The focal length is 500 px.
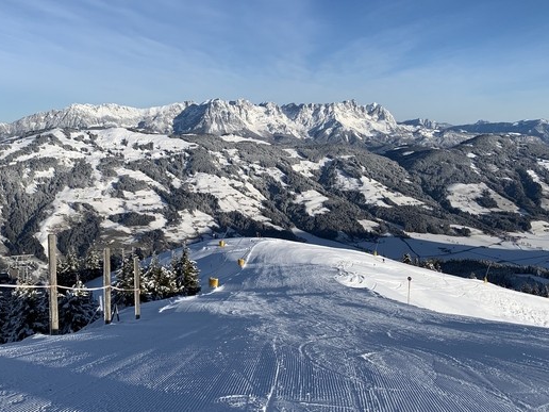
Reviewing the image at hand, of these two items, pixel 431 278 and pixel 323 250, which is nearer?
pixel 431 278

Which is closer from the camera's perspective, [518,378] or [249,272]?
[518,378]

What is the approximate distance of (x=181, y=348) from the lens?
11806 millimetres

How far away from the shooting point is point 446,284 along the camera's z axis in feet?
169

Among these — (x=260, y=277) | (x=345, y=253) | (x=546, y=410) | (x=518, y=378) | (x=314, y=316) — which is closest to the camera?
(x=546, y=410)

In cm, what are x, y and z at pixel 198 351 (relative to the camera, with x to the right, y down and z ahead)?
(-173, 331, 1124)

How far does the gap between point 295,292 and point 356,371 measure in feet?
88.8

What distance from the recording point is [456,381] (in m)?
8.56

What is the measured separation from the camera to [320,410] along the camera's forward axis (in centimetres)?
670

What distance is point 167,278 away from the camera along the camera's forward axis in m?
47.9

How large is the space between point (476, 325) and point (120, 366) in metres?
12.9

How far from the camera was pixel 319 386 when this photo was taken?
7894mm

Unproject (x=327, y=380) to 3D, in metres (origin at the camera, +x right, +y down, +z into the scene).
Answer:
(0.86, 2.89, 8.34)

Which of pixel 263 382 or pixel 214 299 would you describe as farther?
pixel 214 299

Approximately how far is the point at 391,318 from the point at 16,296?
1211 inches

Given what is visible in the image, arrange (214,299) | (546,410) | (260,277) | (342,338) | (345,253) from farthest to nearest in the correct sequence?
(345,253) > (260,277) > (214,299) > (342,338) > (546,410)

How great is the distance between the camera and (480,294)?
4816 centimetres

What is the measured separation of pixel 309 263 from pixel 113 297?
74.2ft

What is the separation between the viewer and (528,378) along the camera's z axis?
879 centimetres

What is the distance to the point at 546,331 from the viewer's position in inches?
588

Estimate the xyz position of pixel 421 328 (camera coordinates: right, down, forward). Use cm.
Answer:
(461, 385, 1604)

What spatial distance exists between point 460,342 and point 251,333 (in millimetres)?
5603

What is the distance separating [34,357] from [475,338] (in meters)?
10.9
